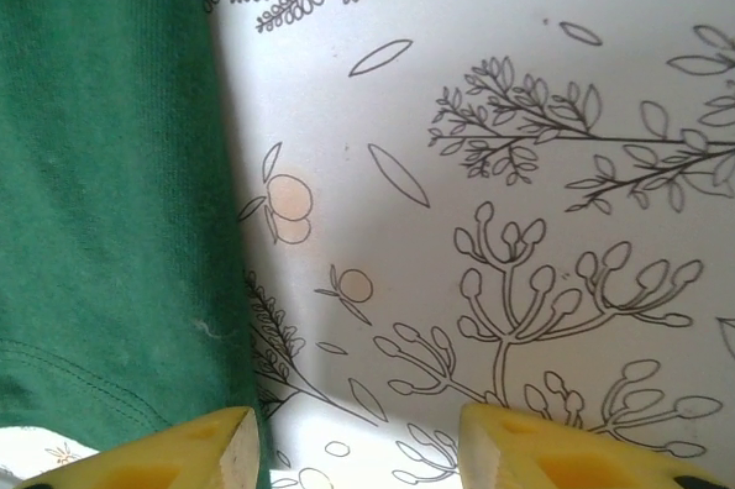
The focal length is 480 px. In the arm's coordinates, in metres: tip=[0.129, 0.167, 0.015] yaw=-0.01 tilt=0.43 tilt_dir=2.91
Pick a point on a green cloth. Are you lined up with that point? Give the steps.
Green cloth: pixel (103, 316)
Going straight down, the gripper lands at: (369, 408)
Error right in the picture ≈ -0.063 m
Error up in the picture ≈ 0.011 m
Picture right, in the arm's axes = (cos(yaw), sin(yaw)) = (cos(-0.01), sin(-0.01)) = (1.000, -0.010)
Picture up, in the arm's axes = (-sin(yaw), cos(yaw)) = (0.010, 1.000)
Move = error right · picture right + error up · picture up = -0.063 · (1.000, -0.010) + 0.011 · (0.010, 1.000) = (-0.063, 0.012) m
New position = tip + move = (0.129, 0.167) + (-0.063, 0.012) = (0.066, 0.179) m
Distance to move = √((-0.063)² + 0.012²) = 0.064 m
Lined up (within 0.02 m)? 0.064 ≥ 0.02, so no
